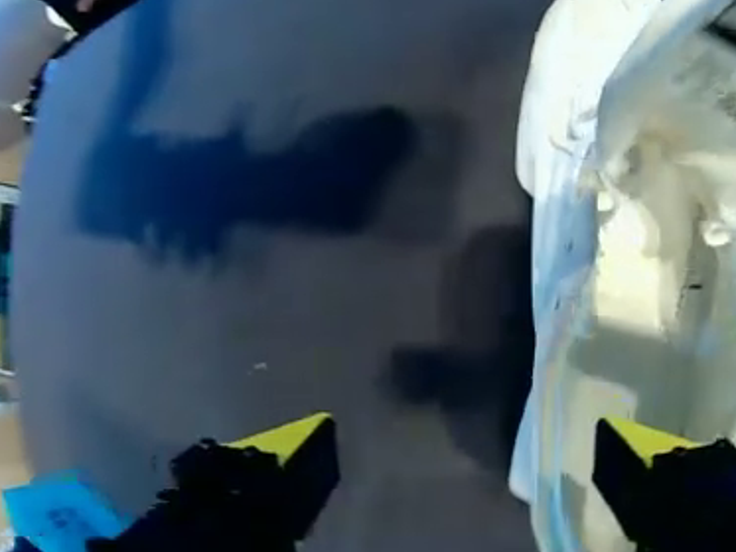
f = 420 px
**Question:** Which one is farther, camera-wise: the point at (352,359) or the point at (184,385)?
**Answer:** point at (184,385)

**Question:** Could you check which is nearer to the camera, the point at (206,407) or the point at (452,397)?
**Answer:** point at (452,397)

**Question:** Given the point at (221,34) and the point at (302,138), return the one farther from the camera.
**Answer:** point at (221,34)

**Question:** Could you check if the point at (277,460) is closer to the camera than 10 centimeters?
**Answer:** yes

